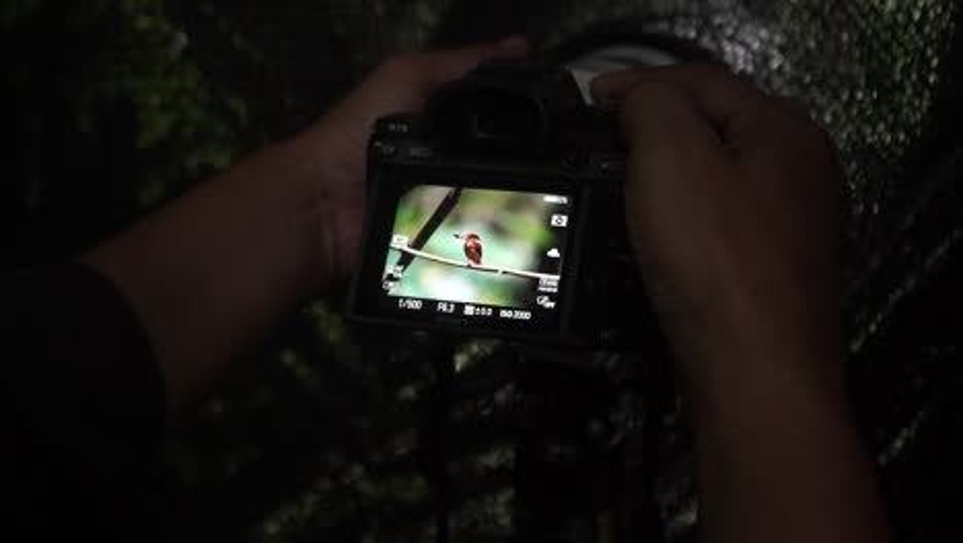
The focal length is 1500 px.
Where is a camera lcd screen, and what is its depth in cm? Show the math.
Pixel: (476, 258)
Edge pixels: (369, 249), (566, 254)
Size in pixels = sqrt((566 - 369)^2 + (254 - 249)^2) = 197 px
Actual size: about 7.3 cm
Distance from the camera = focal length * actual size / size in pixels = 1500 * 7.3 / 197 = 55.6 cm
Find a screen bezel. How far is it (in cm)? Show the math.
Pixel: (472, 179)
Edge pixels: (363, 245), (579, 249)
Size in pixels = sqrt((579 - 363)^2 + (249 - 245)^2) = 216 px
Actual size: about 8.1 cm
Distance from the camera = focal length * actual size / size in pixels = 1500 * 8.1 / 216 = 56.2 cm
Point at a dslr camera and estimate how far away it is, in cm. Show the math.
Pixel: (501, 214)
Edge pixels: (379, 120), (651, 330)
Size in pixels = sqrt((651 - 379)^2 + (330 - 120)^2) = 344 px
Actual size: about 12.7 cm
Distance from the camera = focal length * actual size / size in pixels = 1500 * 12.7 / 344 = 55.4 cm
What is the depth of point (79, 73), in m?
0.80
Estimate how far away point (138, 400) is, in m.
0.54
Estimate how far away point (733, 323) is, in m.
0.50
